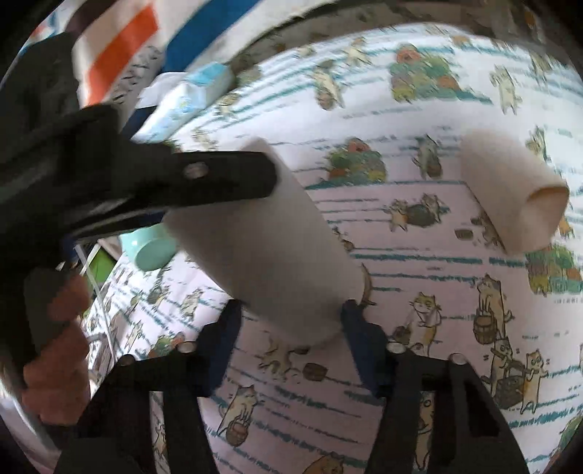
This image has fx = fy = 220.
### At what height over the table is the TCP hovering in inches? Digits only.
1.6

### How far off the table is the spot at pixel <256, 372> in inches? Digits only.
0.0

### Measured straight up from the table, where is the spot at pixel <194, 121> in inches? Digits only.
5.7

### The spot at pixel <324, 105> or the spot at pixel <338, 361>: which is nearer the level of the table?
spot at pixel <338, 361>

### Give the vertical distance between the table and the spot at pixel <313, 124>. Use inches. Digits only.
3.1

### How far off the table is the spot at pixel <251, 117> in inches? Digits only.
4.4

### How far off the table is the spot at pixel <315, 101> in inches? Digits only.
4.1

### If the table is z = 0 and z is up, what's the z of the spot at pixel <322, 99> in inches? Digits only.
4.1

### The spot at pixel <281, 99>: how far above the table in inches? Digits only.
4.7

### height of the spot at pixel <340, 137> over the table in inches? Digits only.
2.2

